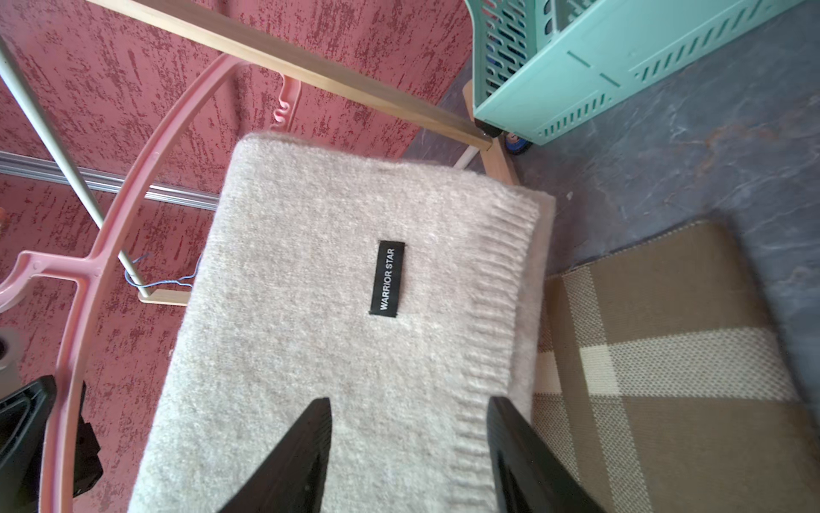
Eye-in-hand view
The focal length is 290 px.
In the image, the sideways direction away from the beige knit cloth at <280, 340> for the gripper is right.
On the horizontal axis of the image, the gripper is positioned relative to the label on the right.
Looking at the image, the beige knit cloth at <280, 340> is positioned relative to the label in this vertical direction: down.
